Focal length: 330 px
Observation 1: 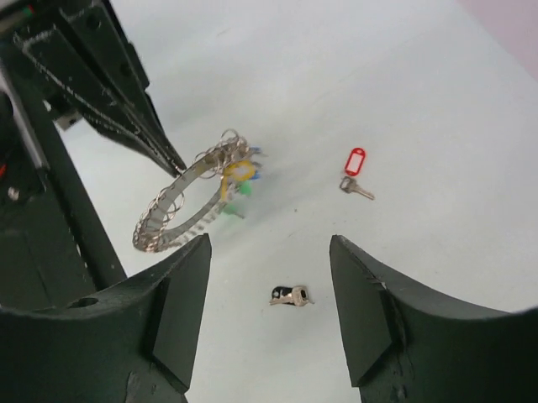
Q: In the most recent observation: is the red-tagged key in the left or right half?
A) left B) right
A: B) right
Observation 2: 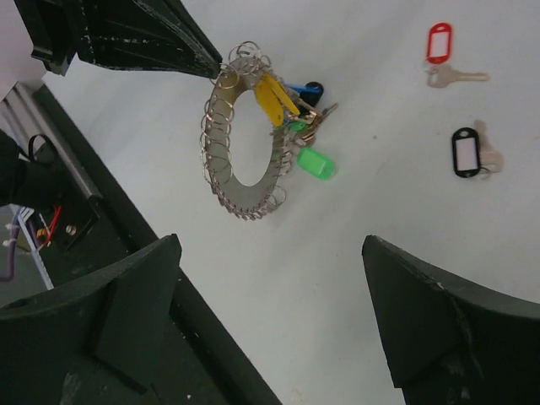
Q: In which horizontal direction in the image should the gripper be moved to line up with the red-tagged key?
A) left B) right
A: B) right
